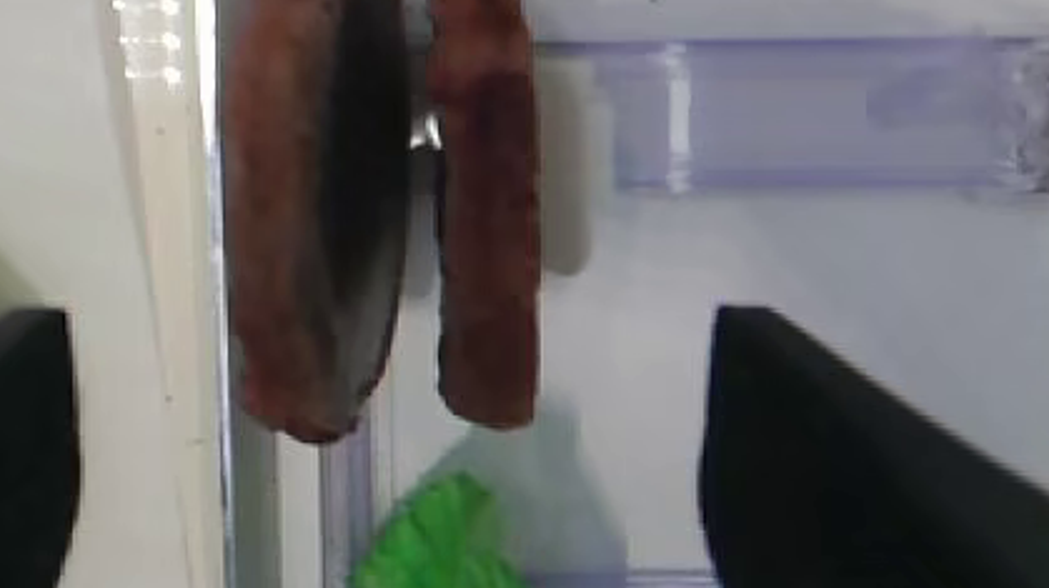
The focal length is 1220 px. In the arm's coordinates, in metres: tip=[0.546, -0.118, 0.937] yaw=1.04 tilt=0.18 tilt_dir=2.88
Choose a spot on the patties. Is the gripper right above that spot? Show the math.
Patties: pixel (334, 178)
Spot straight below the gripper: (414, 139)
Gap right in the image ≈ -0.011 m
Gap up in the image ≈ 0.004 m
Image right, in the arm's axes = (cos(yaw), sin(yaw)) = (cos(1.04), sin(1.04)) = (0.506, 0.862)
Image up, in the arm's axes = (-sin(yaw), cos(yaw)) = (-0.862, 0.506)
Move = gap right × image right + gap up × image up = -0.011 × (0.506, 0.862) + 0.004 × (-0.862, 0.506) = (-0.009, -0.007) m
New position = tip + move = (0.546, -0.118) + (-0.009, -0.007) = (0.537, -0.125) m
Distance to move = √((-0.009)² + (-0.007)²) = 0.011 m
Lined up (within 0.02 m)? 0.011 < 0.02, so yes
